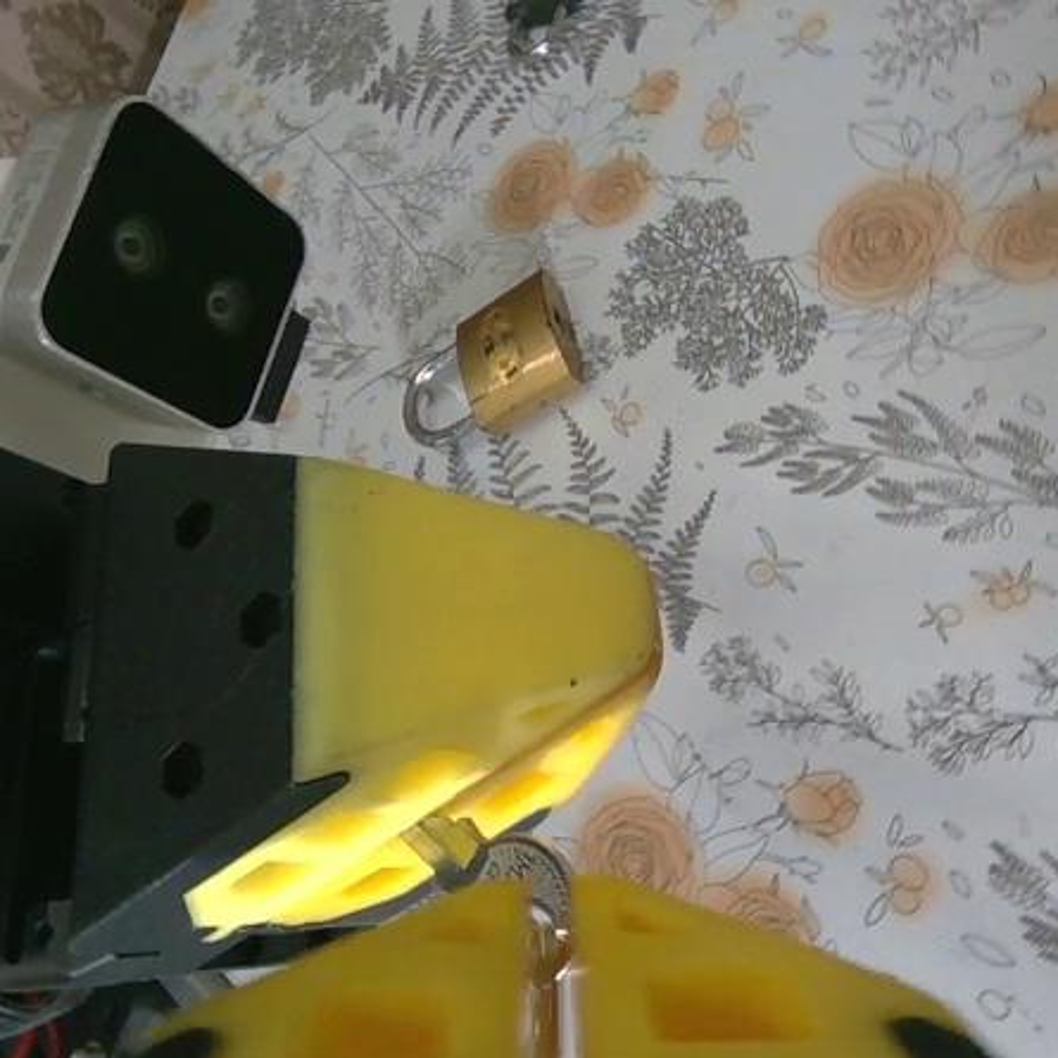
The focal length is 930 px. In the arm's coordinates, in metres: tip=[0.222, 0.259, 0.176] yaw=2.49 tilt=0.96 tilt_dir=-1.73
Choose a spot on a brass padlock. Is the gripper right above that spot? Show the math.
Brass padlock: at (517, 357)
Going straight down, the gripper lands at: (933, 918)
Gap right in the picture ≈ -0.100 m
Gap up in the picture ≈ 0.181 m
Picture right, in the arm's axes = (cos(yaw), sin(yaw)) = (cos(2.49), sin(2.49)) = (-0.795, 0.606)
Picture up, in the arm's axes = (-sin(yaw), cos(yaw)) = (-0.606, -0.795)
Move = gap right × picture right + gap up × picture up = -0.100 × (-0.795, 0.606) + 0.181 × (-0.606, -0.795) = (-0.030, -0.204) m
Target = tip + move = (0.222, 0.259) + (-0.030, -0.204) = (0.192, 0.055) m
Distance to move = √((-0.030)² + (-0.204)²) = 0.206 m
Lined up (within 0.02 m)? 0.206 ≥ 0.02, so no
